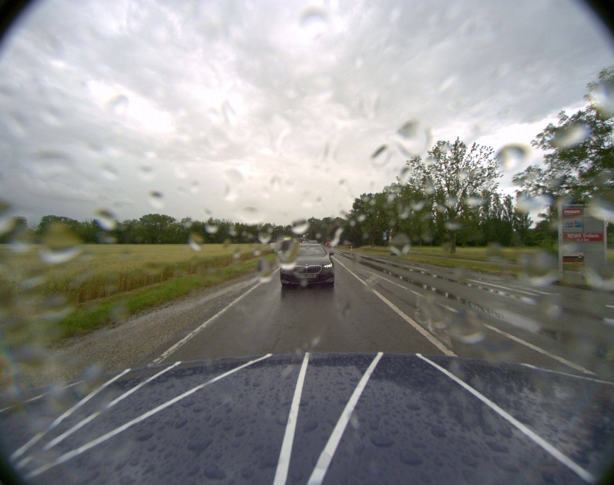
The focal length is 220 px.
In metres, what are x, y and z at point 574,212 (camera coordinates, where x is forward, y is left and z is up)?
(9.07, -11.18, 1.37)

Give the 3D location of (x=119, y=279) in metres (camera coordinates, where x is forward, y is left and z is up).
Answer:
(8.43, 7.40, -1.33)

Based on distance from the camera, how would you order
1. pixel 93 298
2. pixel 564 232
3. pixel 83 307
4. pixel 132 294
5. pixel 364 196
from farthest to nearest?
pixel 364 196, pixel 564 232, pixel 132 294, pixel 93 298, pixel 83 307

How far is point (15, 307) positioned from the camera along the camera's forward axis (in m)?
5.32

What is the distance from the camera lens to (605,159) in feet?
37.9

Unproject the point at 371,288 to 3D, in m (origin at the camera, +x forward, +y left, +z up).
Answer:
(7.47, -2.18, -1.52)

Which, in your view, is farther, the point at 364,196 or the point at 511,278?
the point at 364,196

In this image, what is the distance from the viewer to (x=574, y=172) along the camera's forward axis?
12993 millimetres

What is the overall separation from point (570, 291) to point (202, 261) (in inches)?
714

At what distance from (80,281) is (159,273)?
127 inches

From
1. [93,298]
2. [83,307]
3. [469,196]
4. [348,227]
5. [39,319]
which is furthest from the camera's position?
[348,227]

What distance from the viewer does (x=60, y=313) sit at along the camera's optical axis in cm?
620

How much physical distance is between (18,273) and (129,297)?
3.86m

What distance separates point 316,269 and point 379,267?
8.22 m

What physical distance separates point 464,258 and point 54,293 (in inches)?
1118

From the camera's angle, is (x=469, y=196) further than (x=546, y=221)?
Yes

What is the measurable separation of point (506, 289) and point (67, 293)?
573 inches

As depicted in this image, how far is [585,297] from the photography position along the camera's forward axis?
7.01m

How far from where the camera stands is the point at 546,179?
1344cm

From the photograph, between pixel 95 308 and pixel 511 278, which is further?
pixel 511 278

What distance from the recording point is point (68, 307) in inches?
255

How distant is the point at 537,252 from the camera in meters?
17.1

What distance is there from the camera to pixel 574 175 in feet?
43.6
